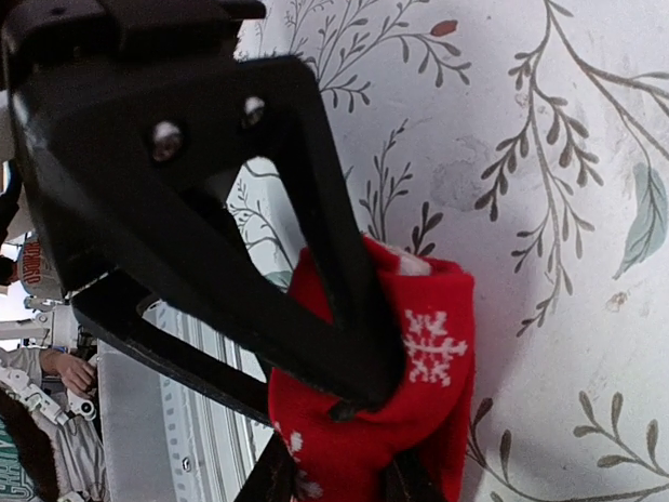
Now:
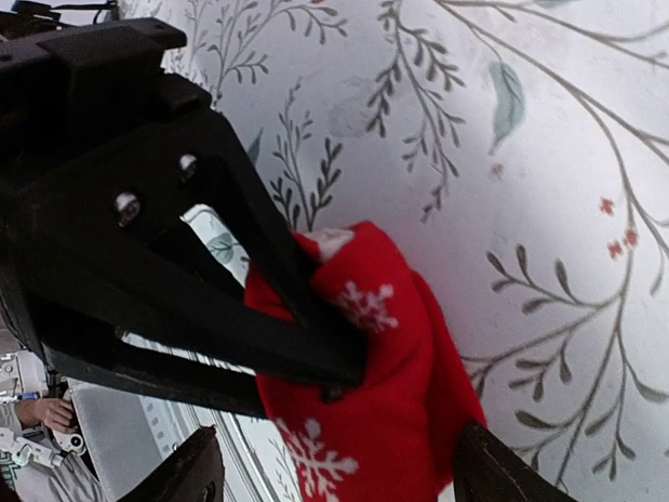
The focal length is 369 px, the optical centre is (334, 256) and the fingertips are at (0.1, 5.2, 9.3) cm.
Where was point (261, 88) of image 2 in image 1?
[358, 119]
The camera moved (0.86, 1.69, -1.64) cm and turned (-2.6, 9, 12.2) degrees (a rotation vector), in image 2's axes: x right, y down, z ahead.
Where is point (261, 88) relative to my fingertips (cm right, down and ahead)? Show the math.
In image 1: (358, 119)
Lens distortion: too large to triangulate
Estimated depth ~ 14.9 cm
Right of the camera ~ -3.3 cm
Down from the camera ~ -7.4 cm
Offset = (right, down, depth) - fingertips = (-3.3, -7.4, 14.9) - (0.1, 5.2, 9.3) = (-3.4, -12.6, 5.6) cm
Between the fingers? no
